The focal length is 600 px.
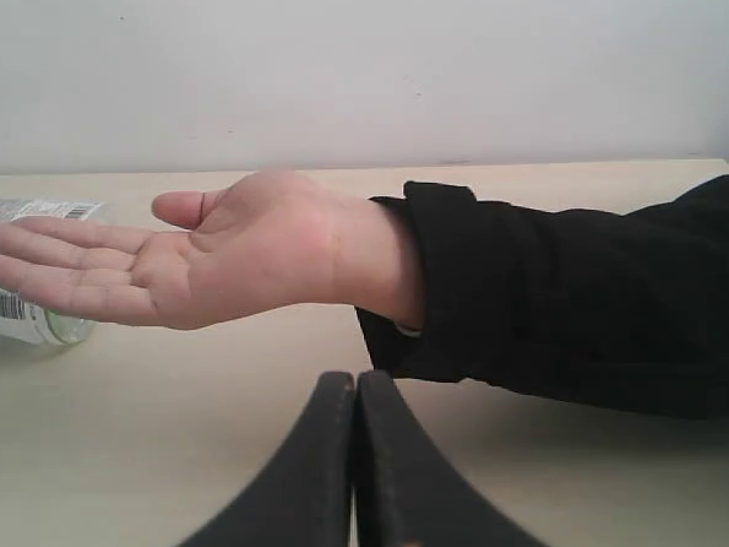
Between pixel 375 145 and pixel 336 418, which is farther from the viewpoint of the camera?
pixel 375 145

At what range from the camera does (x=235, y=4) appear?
0.57 metres

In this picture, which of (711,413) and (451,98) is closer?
(711,413)

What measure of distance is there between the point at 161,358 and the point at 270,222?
0.22m

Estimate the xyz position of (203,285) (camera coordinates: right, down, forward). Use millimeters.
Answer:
(-62, 4, 231)

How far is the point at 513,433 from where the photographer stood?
36.2 cm

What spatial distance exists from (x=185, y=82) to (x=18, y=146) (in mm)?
205

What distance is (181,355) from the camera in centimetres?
41.7

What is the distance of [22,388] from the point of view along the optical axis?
0.39 metres

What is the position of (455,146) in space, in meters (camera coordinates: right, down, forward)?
(0.101, -0.142, 0.672)

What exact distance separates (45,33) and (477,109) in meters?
0.44

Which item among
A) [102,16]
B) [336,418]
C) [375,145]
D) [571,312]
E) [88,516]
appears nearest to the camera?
[336,418]

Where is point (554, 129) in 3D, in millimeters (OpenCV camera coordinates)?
(208, -158, 663)

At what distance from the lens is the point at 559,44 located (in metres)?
0.60

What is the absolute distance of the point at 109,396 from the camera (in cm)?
38.7

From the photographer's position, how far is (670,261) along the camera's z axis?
26.3 cm

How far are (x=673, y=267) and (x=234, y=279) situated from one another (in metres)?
0.18

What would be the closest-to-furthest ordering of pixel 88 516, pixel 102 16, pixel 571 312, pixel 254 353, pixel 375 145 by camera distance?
pixel 571 312 < pixel 88 516 < pixel 254 353 < pixel 102 16 < pixel 375 145

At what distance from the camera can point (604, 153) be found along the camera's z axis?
0.69 metres

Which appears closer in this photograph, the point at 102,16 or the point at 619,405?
the point at 619,405

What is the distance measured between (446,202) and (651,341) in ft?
0.34

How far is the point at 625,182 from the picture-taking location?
626 mm

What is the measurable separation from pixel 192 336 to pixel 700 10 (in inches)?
22.07
